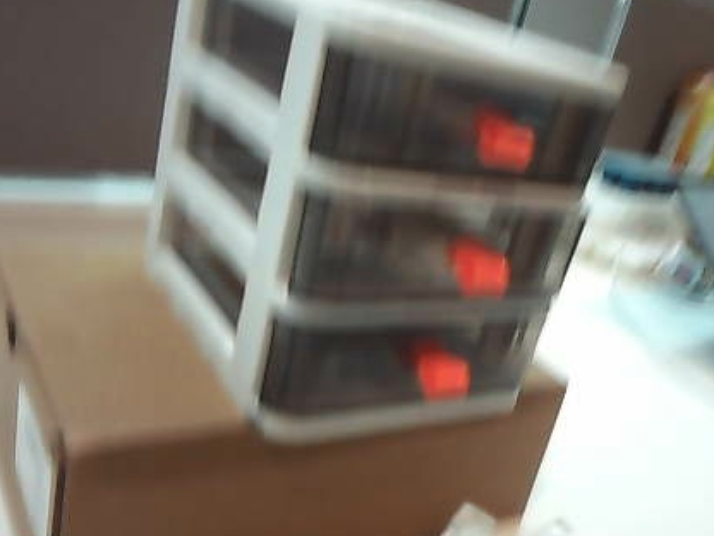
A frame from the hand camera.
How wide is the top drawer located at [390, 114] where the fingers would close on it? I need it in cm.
3.4 cm
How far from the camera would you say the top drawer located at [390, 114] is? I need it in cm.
27.0 cm
